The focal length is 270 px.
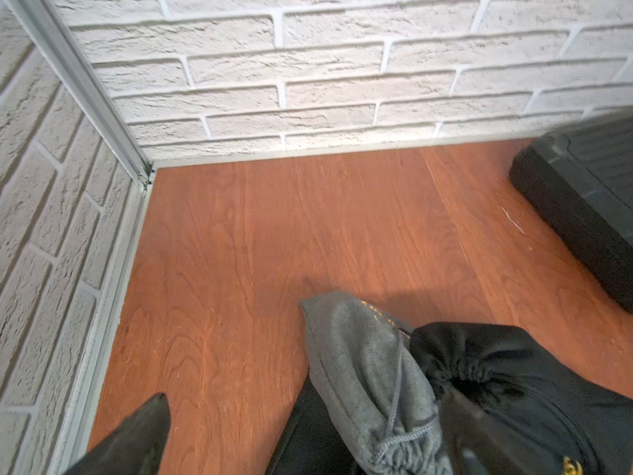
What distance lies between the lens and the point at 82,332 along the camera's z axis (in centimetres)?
36.5

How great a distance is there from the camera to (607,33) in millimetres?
478

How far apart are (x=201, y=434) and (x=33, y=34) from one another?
49.1 centimetres

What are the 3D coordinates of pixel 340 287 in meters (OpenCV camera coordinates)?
(0.034, 0.067, 0.391)

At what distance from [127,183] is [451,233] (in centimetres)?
57.2

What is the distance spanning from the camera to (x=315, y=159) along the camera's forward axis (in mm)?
530

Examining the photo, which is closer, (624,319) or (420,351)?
(420,351)

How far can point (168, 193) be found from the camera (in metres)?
0.482

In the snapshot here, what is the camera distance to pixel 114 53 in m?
0.395

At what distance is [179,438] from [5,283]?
243mm

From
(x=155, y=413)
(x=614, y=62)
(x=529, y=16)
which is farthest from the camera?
(x=614, y=62)

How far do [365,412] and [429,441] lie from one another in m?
0.041

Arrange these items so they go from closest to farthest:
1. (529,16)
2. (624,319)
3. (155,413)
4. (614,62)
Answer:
1. (155,413)
2. (624,319)
3. (529,16)
4. (614,62)

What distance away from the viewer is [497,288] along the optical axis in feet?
1.295

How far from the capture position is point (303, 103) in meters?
0.501

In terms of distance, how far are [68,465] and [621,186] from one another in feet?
2.515

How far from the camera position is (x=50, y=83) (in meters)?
0.351

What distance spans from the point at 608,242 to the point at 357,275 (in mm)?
334

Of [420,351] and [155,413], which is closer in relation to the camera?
[155,413]

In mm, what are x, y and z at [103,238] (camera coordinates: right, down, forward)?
(-345, 2, 431)

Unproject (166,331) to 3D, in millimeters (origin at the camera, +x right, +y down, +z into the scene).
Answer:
(-202, 119, 358)

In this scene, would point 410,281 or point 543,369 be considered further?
point 410,281

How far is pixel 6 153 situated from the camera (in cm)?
29.0
